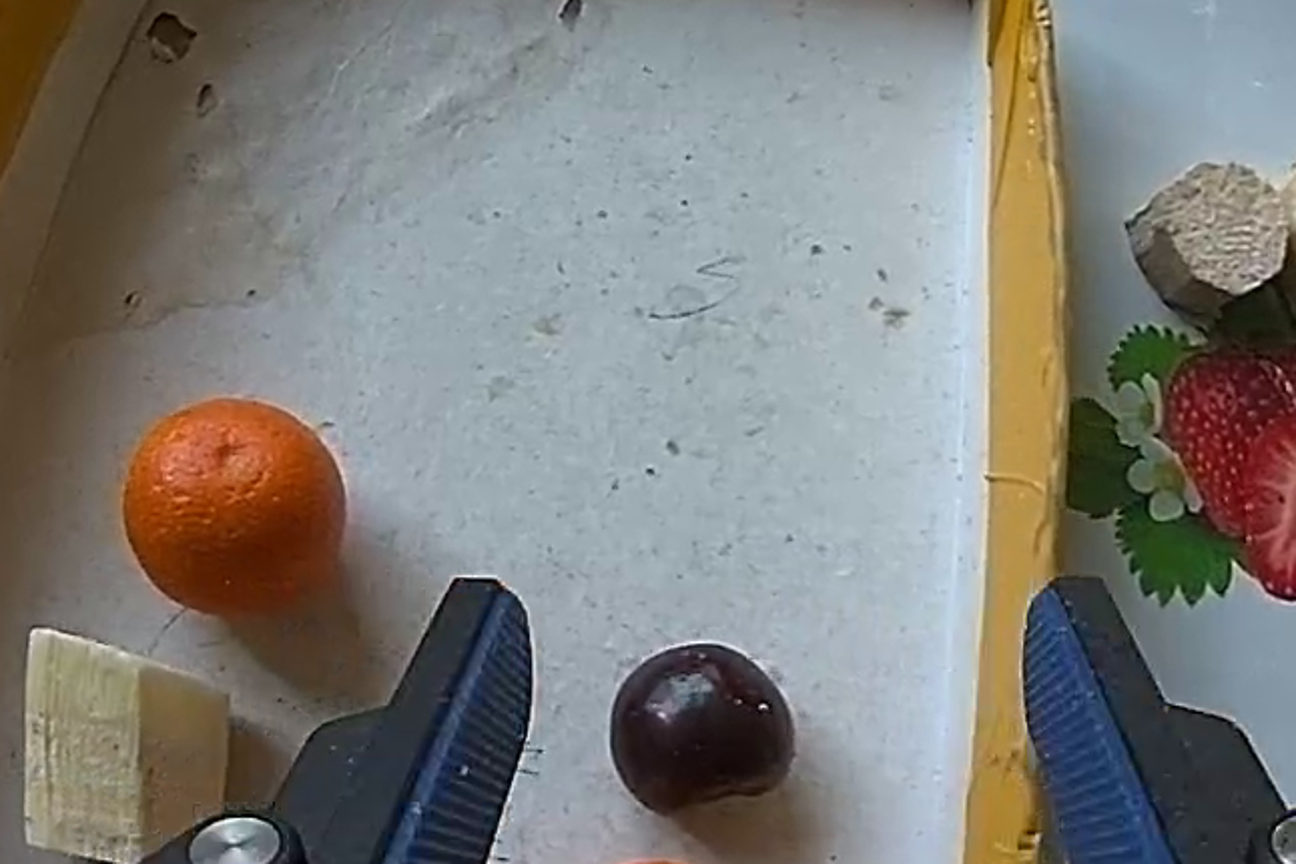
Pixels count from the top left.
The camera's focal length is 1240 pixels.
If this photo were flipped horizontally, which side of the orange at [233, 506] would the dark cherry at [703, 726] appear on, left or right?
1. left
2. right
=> 1
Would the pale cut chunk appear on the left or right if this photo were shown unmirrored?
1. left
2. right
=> 1
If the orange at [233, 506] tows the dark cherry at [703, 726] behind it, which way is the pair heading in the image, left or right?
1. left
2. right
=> 1
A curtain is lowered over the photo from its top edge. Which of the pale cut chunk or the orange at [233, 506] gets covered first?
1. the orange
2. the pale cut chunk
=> 1
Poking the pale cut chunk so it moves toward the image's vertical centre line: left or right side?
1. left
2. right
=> 1
